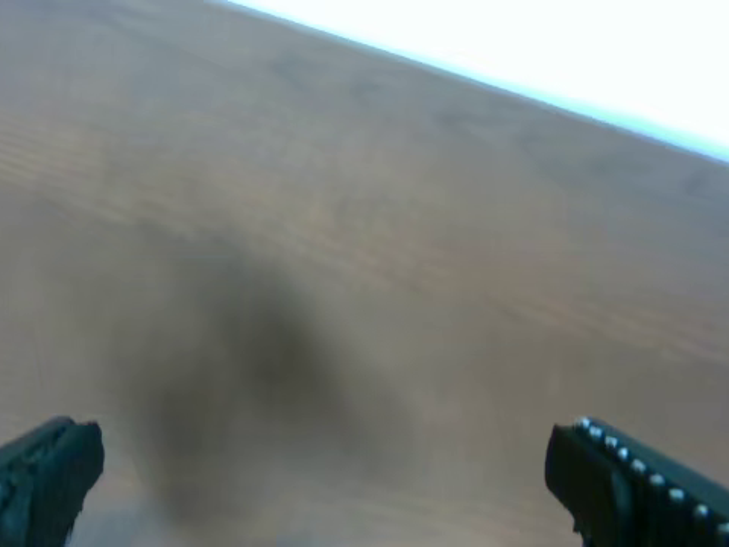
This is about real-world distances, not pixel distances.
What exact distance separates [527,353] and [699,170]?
42.9cm

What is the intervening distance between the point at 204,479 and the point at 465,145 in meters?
0.415

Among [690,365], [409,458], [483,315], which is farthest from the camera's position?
[690,365]

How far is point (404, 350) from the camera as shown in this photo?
1.236 feet

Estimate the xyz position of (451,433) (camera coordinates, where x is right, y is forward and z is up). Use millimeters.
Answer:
(61, 353, -113)

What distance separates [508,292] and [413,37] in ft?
1.130

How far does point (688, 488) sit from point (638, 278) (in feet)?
1.624

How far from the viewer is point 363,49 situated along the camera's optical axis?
57.8 centimetres

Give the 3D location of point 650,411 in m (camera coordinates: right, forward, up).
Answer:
(0.235, 0.420, -0.113)

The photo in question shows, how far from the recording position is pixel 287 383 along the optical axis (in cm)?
33.3

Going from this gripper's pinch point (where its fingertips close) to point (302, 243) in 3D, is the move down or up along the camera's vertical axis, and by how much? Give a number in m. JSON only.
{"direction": "up", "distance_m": 0.058}

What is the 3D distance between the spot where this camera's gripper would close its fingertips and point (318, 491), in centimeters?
23.2

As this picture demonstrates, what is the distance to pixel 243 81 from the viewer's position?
1.593ft

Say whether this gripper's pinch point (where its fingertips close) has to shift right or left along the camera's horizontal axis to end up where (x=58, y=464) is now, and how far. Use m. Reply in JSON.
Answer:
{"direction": "left", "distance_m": 0.041}

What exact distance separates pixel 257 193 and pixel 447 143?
0.224 m

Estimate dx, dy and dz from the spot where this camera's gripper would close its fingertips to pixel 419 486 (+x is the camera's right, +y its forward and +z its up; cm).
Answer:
(4.4, 23.0, -10.6)

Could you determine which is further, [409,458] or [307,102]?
[307,102]

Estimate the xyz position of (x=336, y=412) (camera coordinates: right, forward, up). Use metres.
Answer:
(-0.019, 0.333, -0.094)

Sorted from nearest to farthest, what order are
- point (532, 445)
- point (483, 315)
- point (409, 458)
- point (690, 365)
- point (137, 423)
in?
point (137, 423) → point (409, 458) → point (532, 445) → point (483, 315) → point (690, 365)

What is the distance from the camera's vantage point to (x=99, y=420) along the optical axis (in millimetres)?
282

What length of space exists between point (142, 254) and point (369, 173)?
0.220 m

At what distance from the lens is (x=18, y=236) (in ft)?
1.070

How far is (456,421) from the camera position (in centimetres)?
35.9

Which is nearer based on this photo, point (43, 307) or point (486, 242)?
point (43, 307)

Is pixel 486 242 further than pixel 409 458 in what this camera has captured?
Yes

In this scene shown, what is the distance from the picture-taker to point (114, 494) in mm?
265

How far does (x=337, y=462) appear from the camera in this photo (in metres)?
0.316
